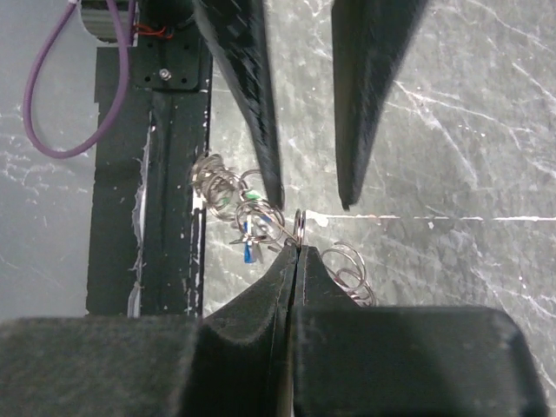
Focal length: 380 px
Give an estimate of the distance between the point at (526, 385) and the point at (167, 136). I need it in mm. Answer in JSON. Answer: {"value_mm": 442}
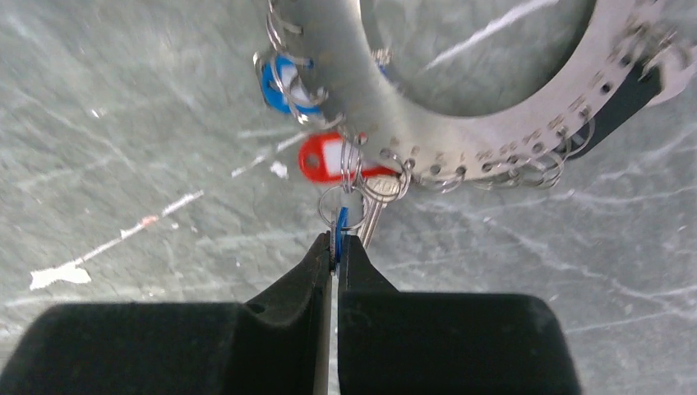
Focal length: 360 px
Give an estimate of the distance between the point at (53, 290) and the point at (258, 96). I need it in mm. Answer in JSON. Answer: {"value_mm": 158}
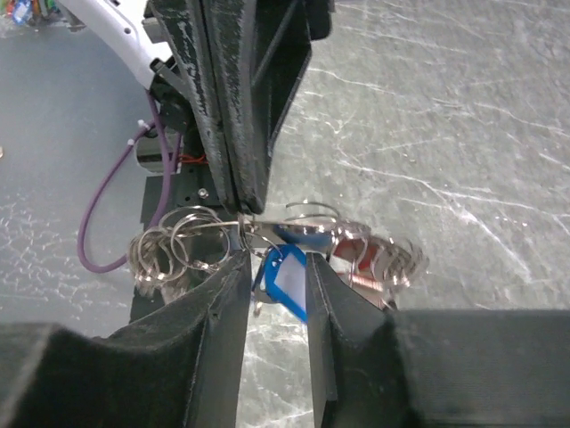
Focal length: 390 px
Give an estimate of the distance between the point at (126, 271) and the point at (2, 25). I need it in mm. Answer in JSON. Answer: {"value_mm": 534}
